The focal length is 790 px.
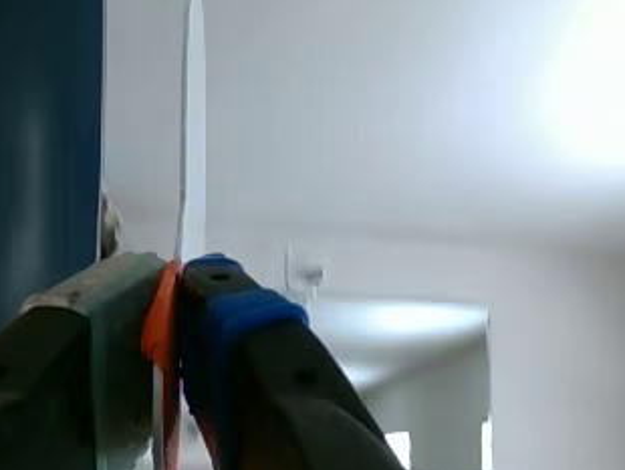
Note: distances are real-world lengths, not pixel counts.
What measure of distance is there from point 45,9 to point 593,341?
2.60 metres

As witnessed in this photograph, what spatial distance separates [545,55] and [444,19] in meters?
0.26

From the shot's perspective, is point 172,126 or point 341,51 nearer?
point 341,51

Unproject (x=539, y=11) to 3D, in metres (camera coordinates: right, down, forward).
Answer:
(0.438, -0.435, 1.587)

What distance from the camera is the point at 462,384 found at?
286.4 centimetres

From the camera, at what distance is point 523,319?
9.172ft

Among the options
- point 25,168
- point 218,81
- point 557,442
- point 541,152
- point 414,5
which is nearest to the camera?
point 25,168

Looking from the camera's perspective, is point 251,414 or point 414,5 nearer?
point 251,414

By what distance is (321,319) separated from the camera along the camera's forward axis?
2.83 metres

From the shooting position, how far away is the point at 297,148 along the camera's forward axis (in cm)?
221.0

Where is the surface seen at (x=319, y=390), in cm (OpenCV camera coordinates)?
(0.1, 1.7, 8.7)

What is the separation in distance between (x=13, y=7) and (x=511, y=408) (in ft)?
8.12

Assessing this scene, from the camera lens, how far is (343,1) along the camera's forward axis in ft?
5.17

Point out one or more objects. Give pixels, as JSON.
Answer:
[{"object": "disc", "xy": [192, 107]}]

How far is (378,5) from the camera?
158.9cm

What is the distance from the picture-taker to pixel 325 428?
0.08 meters

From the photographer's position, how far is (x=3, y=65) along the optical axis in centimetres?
51.1

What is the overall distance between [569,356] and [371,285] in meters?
0.72
